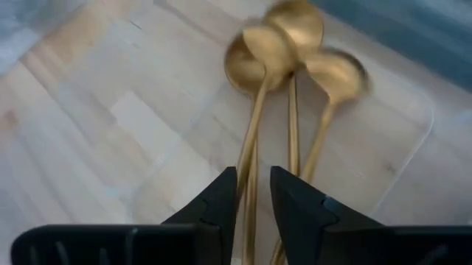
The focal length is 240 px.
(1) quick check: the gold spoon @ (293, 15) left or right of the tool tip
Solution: right
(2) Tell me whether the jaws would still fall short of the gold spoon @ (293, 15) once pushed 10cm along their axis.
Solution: no
